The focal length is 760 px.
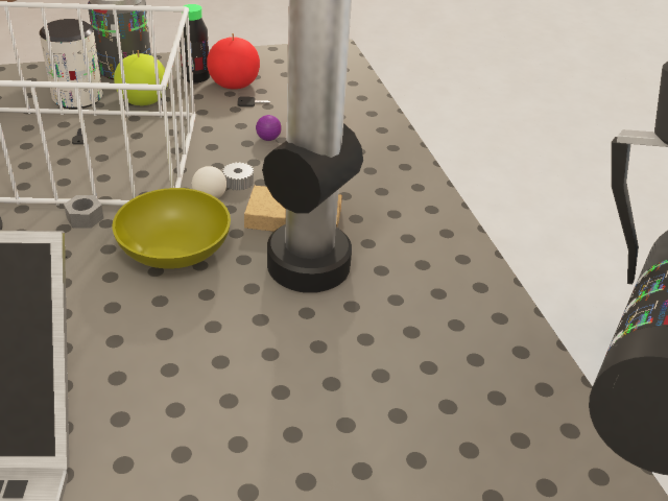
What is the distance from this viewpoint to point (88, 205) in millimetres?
898

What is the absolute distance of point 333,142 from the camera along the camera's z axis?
2.377ft

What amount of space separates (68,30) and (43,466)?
663 mm

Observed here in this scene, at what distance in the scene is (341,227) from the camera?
0.911m

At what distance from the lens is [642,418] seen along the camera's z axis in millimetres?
493

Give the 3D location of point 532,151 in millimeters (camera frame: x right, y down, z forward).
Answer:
(737, -367, 2843)

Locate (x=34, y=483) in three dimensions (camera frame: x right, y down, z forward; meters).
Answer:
(-0.242, 0.189, 0.603)

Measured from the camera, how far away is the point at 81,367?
71.5 centimetres

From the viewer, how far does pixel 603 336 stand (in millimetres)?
2104

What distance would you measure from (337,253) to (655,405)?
398mm

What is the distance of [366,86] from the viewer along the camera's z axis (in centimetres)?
119.9

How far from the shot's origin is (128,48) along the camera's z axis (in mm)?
1137

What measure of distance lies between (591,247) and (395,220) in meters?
1.654

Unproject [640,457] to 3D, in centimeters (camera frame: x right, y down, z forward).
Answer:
(20.1, 13.6, 50.5)

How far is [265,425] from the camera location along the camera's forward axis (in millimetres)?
677

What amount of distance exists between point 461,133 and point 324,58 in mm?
2331

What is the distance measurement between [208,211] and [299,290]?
16.0 centimetres
